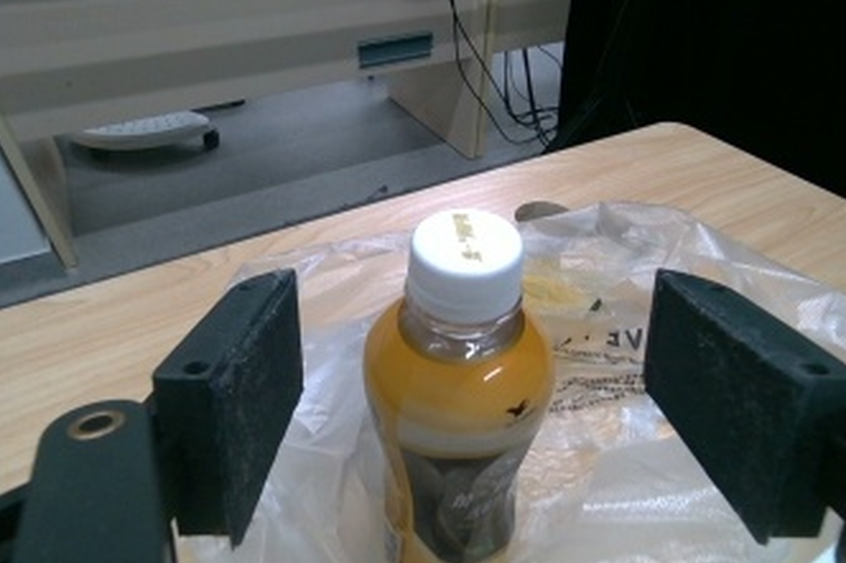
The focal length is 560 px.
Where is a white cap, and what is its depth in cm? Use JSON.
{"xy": [465, 263], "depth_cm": 13.5}
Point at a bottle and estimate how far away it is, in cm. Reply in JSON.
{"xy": [457, 360], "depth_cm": 14.7}
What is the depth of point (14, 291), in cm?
122.1
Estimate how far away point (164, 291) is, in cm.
37.2
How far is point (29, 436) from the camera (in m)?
0.285
